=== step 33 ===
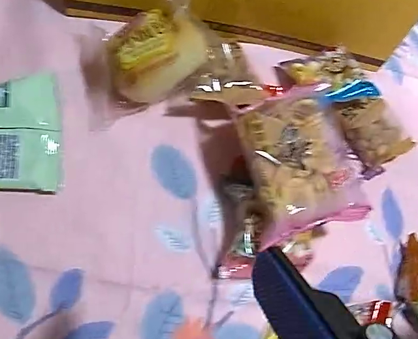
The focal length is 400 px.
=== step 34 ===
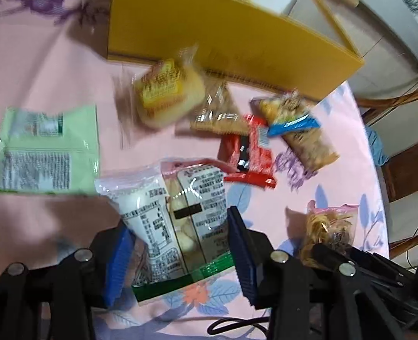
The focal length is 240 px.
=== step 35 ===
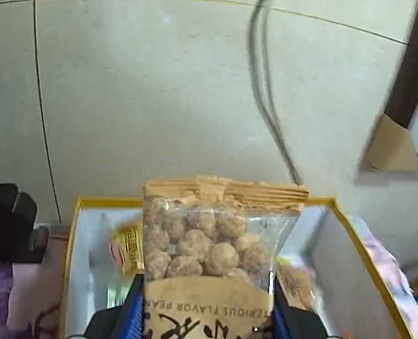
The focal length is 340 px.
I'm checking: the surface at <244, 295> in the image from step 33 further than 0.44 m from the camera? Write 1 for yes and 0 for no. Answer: 0
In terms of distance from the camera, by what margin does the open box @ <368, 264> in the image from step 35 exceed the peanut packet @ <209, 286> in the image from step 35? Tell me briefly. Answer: The open box @ <368, 264> in the image from step 35 sits 0.239 m further back.
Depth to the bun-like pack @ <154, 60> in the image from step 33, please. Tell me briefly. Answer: Estimated at 0.257 m.
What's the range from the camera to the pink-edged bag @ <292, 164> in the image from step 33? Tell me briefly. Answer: 0.246 m.
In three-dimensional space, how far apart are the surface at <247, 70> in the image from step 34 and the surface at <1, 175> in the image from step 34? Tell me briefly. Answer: Approximately 0.296 m.
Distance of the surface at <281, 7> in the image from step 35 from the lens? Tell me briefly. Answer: Somewhere near 0.355 m.
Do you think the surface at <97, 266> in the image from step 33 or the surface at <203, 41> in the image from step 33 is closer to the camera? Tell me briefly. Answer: the surface at <97, 266> in the image from step 33
